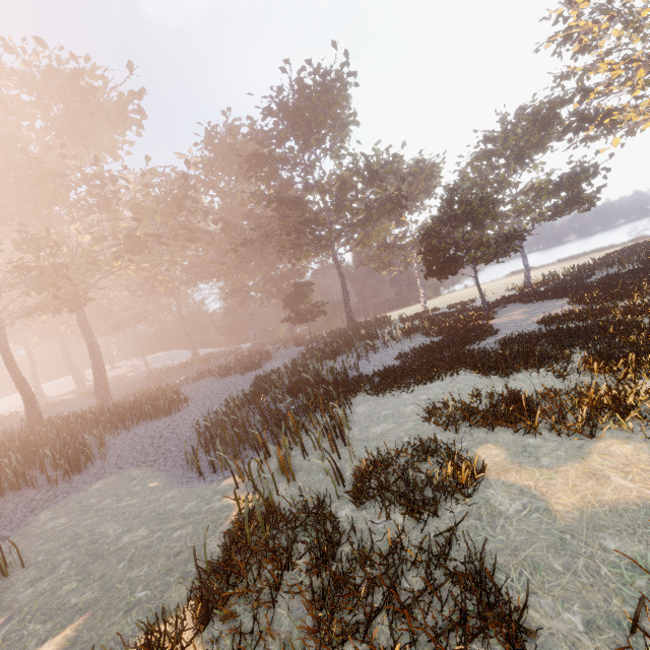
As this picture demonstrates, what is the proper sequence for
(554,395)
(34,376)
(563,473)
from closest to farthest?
(563,473)
(554,395)
(34,376)

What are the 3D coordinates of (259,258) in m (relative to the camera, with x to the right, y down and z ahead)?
(-10.03, -10.19, 49.78)

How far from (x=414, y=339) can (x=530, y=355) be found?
36.1 ft

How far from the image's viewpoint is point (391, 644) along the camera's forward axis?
3.81m

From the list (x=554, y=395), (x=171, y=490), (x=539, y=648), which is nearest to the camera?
(x=539, y=648)

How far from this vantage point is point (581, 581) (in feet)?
12.7

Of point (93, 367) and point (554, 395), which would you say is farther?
point (93, 367)

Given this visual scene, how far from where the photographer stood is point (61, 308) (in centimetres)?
2920

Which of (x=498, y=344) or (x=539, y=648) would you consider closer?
(x=539, y=648)

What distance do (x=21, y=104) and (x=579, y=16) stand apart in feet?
179

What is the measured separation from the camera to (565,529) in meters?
4.61

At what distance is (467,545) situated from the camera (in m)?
4.45

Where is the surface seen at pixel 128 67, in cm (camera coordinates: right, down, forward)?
(-2101, -2753, 3475)

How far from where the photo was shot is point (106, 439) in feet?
63.5

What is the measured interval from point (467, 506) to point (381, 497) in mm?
1537

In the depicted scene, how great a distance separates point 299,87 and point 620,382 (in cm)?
3462

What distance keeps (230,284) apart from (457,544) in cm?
5578

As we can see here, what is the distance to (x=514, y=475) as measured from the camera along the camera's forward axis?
6.00m

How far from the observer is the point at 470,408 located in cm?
926

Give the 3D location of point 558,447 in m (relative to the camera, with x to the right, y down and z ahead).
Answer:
(4.61, 2.42, 6.42)

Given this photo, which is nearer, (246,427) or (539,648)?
(539,648)

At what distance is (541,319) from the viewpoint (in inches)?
634

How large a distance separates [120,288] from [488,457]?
186 ft
